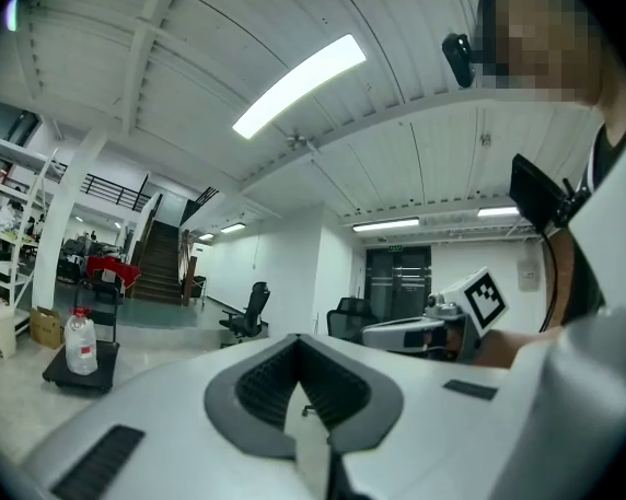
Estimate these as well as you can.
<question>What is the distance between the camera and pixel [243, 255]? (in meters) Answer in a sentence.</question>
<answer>It's roughly 4.37 m from the lens.</answer>
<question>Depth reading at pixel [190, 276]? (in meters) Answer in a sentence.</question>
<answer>The camera is 3.45 m from pixel [190, 276].</answer>
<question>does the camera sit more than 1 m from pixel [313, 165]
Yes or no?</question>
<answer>Yes.</answer>
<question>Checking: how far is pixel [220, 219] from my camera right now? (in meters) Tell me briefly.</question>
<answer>4.51 m or so.</answer>
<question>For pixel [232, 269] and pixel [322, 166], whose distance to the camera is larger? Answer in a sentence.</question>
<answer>Pixel [232, 269] is farther.</answer>
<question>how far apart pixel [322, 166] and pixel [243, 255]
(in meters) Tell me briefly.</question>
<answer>3.28 m or so.</answer>
